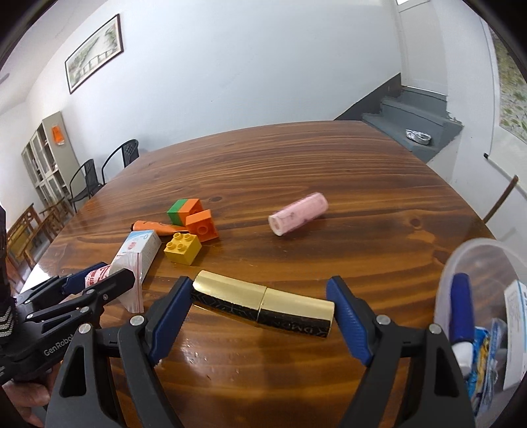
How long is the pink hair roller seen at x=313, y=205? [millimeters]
around 74 mm

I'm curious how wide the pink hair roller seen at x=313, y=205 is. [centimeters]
Roughly 2.6 cm.

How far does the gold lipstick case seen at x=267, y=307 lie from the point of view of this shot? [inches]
It's about 3.7 in away.

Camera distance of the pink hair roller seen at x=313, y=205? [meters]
Depth: 0.225 m.

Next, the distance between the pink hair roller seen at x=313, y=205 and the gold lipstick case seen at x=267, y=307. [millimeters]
Approximately 156 mm.

